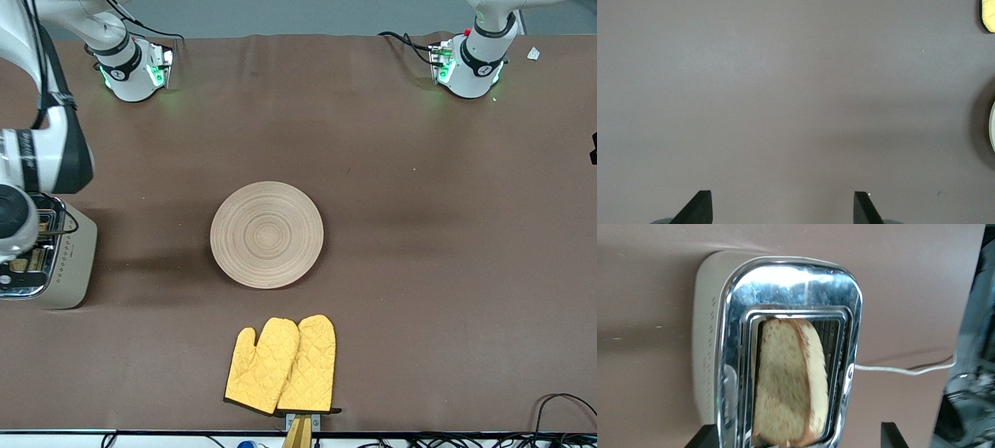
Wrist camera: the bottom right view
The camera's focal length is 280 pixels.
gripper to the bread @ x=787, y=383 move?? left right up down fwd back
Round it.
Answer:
0.02 meters to the left; 0.00 meters up; 0.08 meters forward
